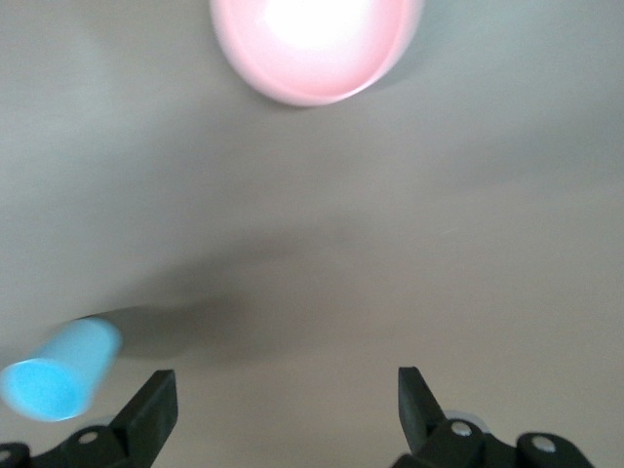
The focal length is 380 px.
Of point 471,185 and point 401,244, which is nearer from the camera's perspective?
point 471,185

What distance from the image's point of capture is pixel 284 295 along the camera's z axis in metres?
0.414

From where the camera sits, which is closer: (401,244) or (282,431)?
(401,244)

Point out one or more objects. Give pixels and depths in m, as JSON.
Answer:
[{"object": "pink bowl", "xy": [316, 44], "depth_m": 0.303}]

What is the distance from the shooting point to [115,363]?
45.9 centimetres

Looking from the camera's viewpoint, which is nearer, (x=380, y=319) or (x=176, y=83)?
(x=176, y=83)

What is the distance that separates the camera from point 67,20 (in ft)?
1.017

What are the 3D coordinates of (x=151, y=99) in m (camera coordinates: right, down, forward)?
(-0.145, -0.121, 0.334)

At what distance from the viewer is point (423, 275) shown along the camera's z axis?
0.398m

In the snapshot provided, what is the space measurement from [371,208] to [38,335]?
41.8cm

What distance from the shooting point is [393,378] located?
457 mm

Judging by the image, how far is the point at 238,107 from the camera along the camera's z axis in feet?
1.095

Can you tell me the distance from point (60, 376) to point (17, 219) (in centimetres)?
16.6

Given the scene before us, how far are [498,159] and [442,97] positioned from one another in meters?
0.080

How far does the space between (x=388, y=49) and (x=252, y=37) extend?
0.337 feet

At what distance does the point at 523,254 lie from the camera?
0.384 metres

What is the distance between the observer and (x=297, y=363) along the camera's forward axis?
1.484 feet

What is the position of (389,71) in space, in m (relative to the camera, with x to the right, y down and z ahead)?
(0.064, -0.139, 0.319)
